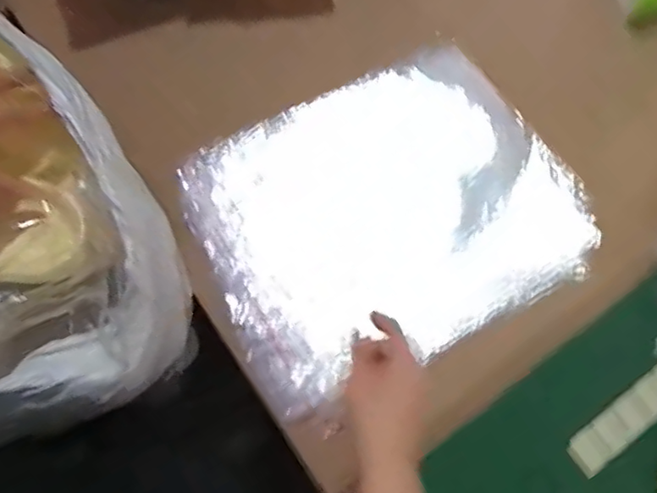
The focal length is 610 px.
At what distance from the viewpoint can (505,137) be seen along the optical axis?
0.731 m

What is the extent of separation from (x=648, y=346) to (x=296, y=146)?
0.461 metres

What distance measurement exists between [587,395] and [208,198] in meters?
0.477

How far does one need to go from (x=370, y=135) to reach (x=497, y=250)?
0.206 m

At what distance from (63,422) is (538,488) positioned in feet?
1.528

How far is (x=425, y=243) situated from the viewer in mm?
706

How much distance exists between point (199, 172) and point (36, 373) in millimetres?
343

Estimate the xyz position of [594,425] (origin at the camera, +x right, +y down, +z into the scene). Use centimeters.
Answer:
(28.6, 19.3, 64.0)

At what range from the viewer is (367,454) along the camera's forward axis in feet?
1.418

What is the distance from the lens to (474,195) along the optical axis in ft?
2.364

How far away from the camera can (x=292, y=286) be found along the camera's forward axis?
0.697 meters

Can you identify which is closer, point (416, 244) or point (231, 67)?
point (416, 244)

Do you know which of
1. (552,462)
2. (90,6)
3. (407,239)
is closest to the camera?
(552,462)

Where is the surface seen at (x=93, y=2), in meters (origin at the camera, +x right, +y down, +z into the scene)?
(-0.295, -0.308, 0.789)

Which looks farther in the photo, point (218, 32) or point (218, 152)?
point (218, 32)

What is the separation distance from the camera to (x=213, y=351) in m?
0.849

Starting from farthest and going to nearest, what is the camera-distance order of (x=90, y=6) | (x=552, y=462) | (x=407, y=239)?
(x=90, y=6) > (x=407, y=239) > (x=552, y=462)

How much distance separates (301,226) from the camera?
28.35 inches

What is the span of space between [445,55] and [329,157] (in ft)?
0.669

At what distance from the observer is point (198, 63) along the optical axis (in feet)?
2.779

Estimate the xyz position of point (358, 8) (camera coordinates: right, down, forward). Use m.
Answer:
(0.042, -0.333, 0.850)

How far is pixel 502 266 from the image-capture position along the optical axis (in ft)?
2.248

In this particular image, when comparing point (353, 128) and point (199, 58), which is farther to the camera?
point (199, 58)
